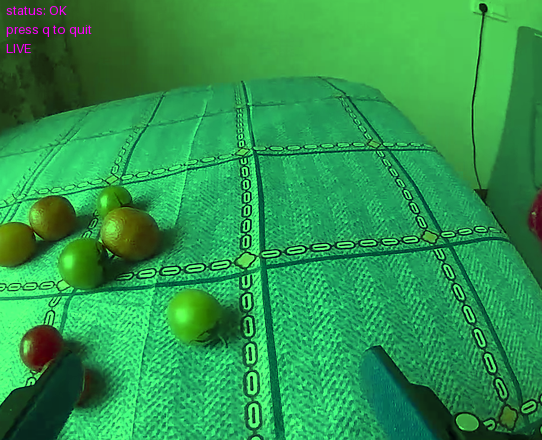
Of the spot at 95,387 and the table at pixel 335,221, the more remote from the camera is the table at pixel 335,221.
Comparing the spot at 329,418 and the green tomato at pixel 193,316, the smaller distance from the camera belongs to the spot at 329,418.
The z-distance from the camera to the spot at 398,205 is 24.4 centimetres.
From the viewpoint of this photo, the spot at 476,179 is 138.3 centimetres away.
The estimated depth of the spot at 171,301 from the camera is 16.1 centimetres.
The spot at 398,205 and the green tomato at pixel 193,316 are 17.0 centimetres apart.
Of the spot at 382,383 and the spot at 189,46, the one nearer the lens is the spot at 382,383.
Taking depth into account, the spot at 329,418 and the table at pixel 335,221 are 13.3 centimetres apart.
